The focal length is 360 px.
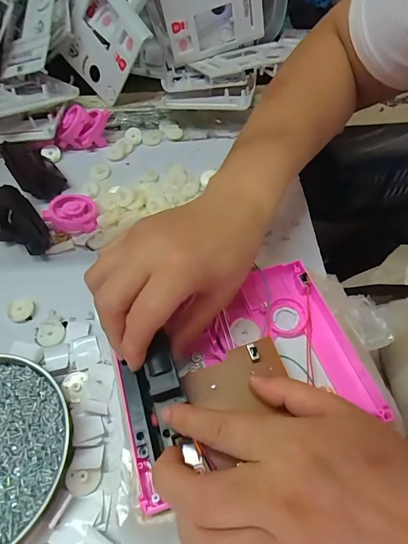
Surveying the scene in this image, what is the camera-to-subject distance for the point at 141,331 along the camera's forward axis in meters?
0.21

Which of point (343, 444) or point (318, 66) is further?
point (318, 66)

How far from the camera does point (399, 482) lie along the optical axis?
0.17m

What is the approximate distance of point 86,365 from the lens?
0.30m

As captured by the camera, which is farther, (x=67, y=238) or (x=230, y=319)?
(x=67, y=238)

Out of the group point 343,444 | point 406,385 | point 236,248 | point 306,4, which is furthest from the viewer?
point 306,4

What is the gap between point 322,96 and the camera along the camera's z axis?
292mm

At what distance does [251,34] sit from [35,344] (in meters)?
0.53

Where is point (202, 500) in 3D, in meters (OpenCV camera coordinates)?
(-0.001, 0.103, 0.160)

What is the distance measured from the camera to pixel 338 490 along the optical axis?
16.3cm

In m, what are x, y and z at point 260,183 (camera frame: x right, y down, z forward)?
(0.041, -0.064, 0.256)

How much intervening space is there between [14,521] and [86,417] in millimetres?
72

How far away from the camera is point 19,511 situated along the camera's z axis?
0.23 meters

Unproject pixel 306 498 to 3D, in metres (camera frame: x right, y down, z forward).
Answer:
(0.046, 0.103, 0.162)

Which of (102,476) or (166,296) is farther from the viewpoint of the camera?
(102,476)

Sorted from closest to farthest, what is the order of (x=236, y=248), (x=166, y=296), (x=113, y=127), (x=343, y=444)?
1. (x=343, y=444)
2. (x=166, y=296)
3. (x=236, y=248)
4. (x=113, y=127)

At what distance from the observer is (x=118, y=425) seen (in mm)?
273

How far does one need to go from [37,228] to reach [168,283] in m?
0.21

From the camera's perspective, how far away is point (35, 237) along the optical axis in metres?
0.35

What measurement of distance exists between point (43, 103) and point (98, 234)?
0.22 m

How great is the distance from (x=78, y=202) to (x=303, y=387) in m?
0.30

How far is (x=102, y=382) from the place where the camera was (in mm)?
288

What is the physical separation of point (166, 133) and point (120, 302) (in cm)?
33.0
